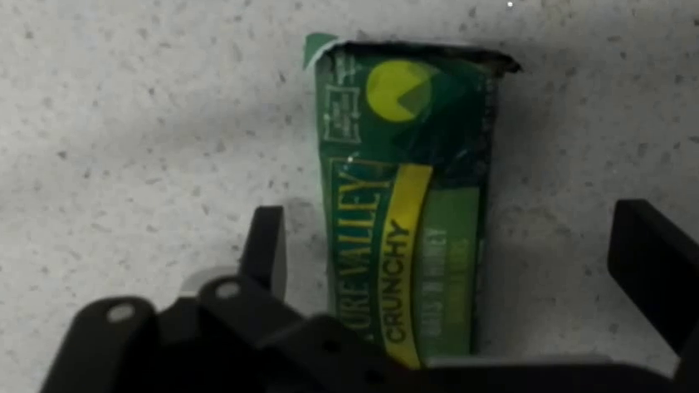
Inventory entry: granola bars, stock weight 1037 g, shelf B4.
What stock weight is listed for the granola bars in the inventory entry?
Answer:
1037 g
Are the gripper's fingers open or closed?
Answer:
The gripper's fingers are open, with one on each side of the snack bar.
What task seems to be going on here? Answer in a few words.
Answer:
Picking up a snack bar
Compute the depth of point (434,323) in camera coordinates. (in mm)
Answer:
Approximately 165mm.
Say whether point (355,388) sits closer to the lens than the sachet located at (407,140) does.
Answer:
yes
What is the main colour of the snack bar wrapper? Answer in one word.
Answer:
Green
